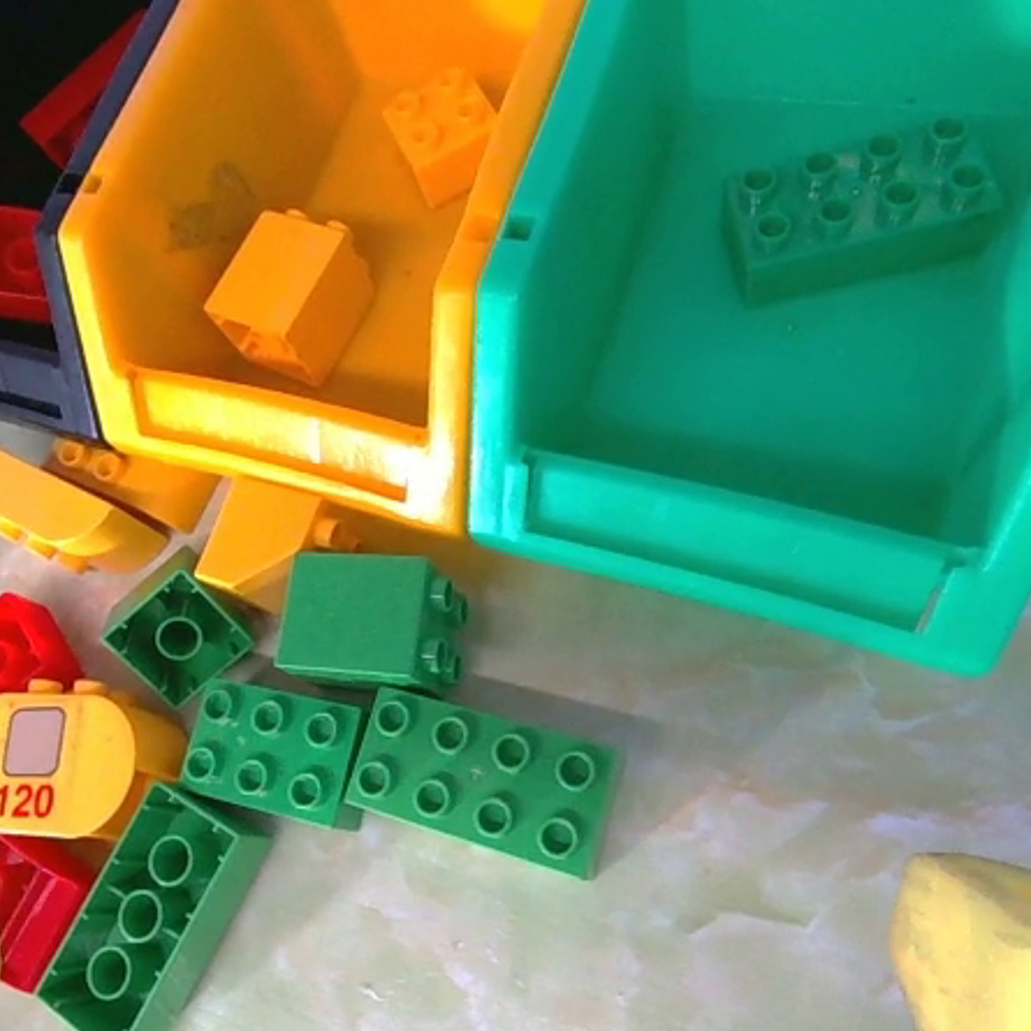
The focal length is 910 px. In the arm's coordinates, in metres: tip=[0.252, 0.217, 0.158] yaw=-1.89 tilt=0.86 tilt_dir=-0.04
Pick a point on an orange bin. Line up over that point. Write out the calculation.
Orange bin: pixel (117, 279)
Spot straight below the gripper: (622, 910)
Offset right in the picture ≈ -0.114 m
Offset up in the picture ≈ 0.166 m
Picture right, in the arm's axes = (cos(yaw), sin(yaw)) = (cos(-1.89), sin(-1.89)) = (-0.314, -0.949)
Picture up, in the arm's axes = (-sin(yaw), cos(yaw)) = (0.949, -0.314)
Move = offset right × picture right + offset up × picture up = -0.114 × (-0.314, -0.949) + 0.166 × (0.949, -0.314) = (0.193, 0.056) m
New position = tip + move = (0.252, 0.217) + (0.193, 0.056) = (0.445, 0.273) m
Distance to move = √(0.193² + 0.056²) = 0.201 m
Lined up before moving (within 0.02 m)? 0.201 ≥ 0.02, so no
